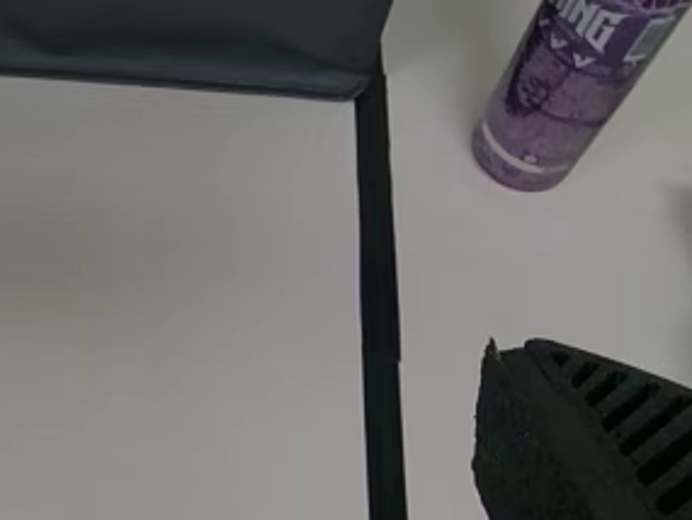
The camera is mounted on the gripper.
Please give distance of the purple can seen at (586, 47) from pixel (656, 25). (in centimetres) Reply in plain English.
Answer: Measured point to point, the purple can seen at (586, 47) and pixel (656, 25) are 3.0 centimeters apart.
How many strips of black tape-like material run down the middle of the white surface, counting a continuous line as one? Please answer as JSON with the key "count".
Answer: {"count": 1}
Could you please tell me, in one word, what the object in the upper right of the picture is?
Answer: Can
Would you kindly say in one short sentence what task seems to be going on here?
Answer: A robot or hand-held gripper seems to be working over a white surface, perhaps to pick up or move an object.
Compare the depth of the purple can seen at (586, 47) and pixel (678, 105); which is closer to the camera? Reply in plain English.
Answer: Comparing the purple can seen at (586, 47) with pixel (678, 105), the nearer to the camera is the purple can seen at (586, 47).
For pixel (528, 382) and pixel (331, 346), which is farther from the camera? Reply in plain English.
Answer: Between pixel (528, 382) and pixel (331, 346), the greater distance from the camera belongs to pixel (331, 346).
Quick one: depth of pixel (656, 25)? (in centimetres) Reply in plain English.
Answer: The camera is separated from pixel (656, 25) by 42.9 centimeters.
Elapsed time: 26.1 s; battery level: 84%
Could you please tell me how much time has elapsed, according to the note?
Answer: The elapsed time is 26.1 s.
